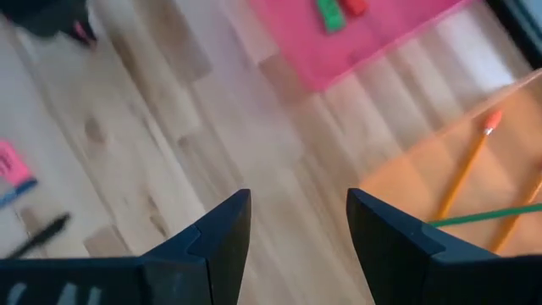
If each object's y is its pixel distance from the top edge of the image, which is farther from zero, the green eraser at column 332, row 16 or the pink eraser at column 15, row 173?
the pink eraser
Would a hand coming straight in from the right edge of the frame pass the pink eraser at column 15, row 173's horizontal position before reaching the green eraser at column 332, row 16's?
no
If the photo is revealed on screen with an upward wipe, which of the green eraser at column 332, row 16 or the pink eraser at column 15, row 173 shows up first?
the pink eraser
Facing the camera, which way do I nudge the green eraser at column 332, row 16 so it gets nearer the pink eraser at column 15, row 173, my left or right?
right
